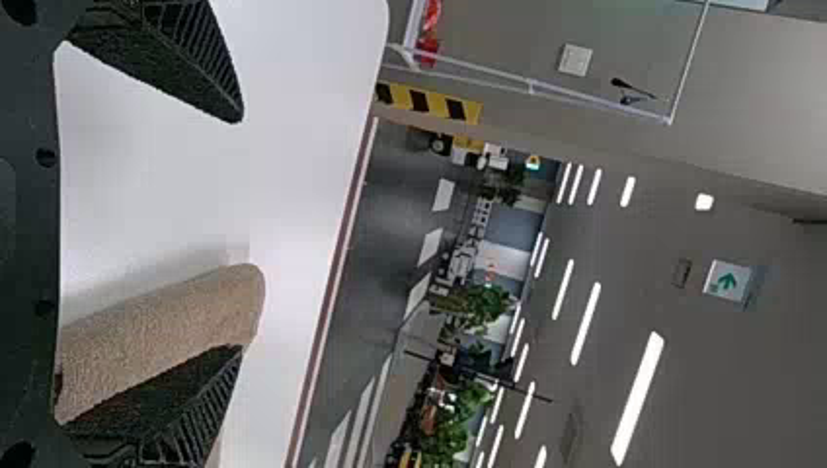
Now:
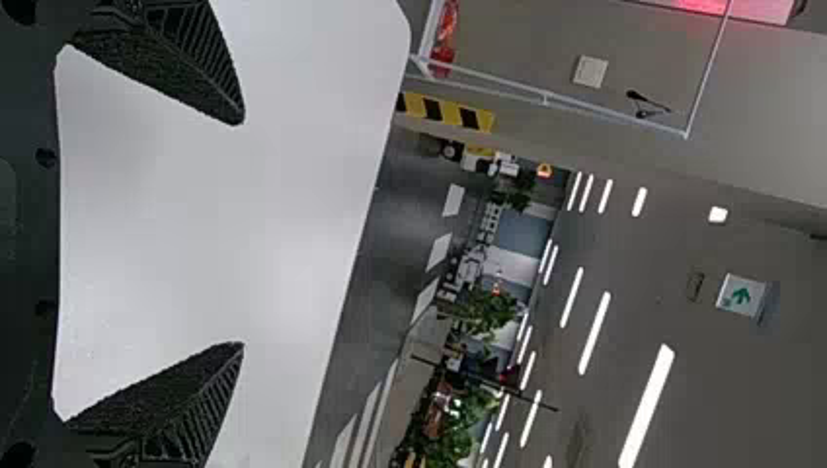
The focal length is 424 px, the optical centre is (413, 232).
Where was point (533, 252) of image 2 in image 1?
[524, 246]
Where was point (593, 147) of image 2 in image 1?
[580, 135]
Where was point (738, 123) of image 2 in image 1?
[721, 109]
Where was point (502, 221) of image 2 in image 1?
[492, 215]
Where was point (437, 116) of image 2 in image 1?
[424, 107]
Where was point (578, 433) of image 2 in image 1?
[572, 423]
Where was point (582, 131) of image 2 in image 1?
[568, 120]
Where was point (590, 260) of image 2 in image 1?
[580, 252]
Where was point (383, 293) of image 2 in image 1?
[375, 289]
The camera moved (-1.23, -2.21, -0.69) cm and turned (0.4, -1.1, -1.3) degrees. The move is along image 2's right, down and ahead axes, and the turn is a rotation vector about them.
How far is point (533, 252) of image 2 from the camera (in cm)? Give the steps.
Same point in image 1: (524, 246)
Lens distortion: small
With the camera's turn undone = (524, 246) rotated by (-0.4, 1.1, 1.3) degrees = (532, 252)
Parallax in x = 532 - 533 = -1 px, too small to triangulate
Depth ≈ 1335.1 cm
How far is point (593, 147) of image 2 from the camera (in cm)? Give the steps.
Same point in image 1: (580, 135)
Lens distortion: small
With the camera's turn undone = (580, 135) rotated by (-0.4, 1.1, 1.3) degrees = (591, 141)
Parallax in y = 141 - 147 = -6 px, too small to triangulate
Depth ≈ 192.0 cm
